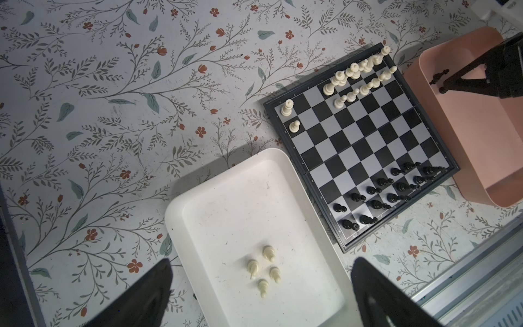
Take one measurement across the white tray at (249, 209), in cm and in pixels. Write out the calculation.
True span ~ 19.1 cm
Edge pixels: (196, 296), (325, 232)
Span in the image = sqrt((325 - 196)**2 + (296 - 232)**2) = 144 px
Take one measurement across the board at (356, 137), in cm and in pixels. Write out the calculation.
True span ~ 24.7 cm
Edge pixels: (318, 75), (402, 211)
Span in the image = sqrt((402 - 318)**2 + (211 - 75)**2) = 160 px
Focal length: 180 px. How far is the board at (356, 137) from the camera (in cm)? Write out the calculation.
Depth = focal length * true span / span in the image = 180 * 24.7 / 160 = 27.8 cm
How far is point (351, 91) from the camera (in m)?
0.316
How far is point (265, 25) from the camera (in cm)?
34.1
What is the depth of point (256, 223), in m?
0.285
